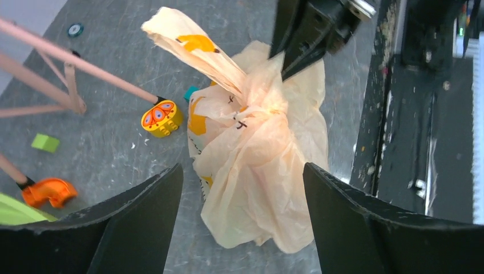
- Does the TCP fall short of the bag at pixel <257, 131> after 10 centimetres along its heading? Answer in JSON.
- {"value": false}
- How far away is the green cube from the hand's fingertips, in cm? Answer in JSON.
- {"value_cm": 44.0}
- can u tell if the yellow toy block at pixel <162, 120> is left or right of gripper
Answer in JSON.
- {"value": "left"}
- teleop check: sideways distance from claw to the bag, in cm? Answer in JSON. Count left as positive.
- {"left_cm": -1.2}
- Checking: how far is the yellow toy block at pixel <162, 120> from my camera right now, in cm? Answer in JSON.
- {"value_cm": 39.3}
